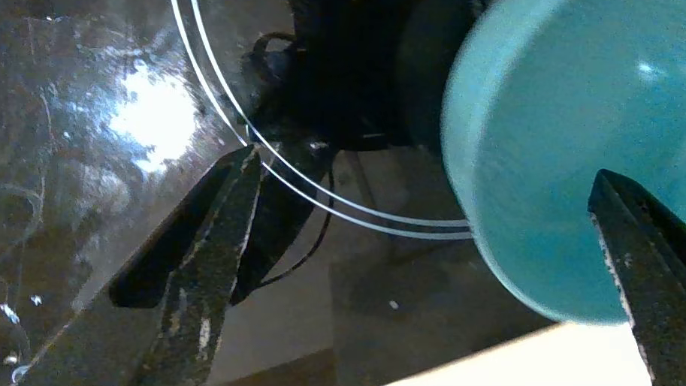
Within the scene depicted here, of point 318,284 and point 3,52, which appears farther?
point 318,284

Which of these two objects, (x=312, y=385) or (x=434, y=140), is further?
(x=312, y=385)

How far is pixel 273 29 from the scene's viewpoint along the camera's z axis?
0.509ft

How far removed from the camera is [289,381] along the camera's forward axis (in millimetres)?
218

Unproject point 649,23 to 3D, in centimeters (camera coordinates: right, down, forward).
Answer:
(10.1, -5.6, 15.2)

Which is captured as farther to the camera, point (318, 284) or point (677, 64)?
point (318, 284)

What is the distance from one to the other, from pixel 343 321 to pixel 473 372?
0.074 m

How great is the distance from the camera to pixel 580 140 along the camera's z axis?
170 millimetres

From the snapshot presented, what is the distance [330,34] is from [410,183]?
0.200ft

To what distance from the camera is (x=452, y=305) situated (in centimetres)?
20.8

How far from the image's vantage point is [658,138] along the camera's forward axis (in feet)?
0.549

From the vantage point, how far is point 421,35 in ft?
0.522

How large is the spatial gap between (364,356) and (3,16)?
0.177 m

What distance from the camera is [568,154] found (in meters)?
0.171

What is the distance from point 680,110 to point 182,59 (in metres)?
0.170

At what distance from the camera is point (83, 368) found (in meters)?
0.069

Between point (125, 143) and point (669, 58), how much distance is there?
7.31 inches

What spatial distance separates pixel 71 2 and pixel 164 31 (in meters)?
0.026

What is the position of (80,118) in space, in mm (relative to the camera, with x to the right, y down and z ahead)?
(-83, -24, 162)

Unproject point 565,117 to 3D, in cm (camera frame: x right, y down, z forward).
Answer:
(7.9, -2.7, 16.7)

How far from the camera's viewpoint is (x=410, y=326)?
211mm
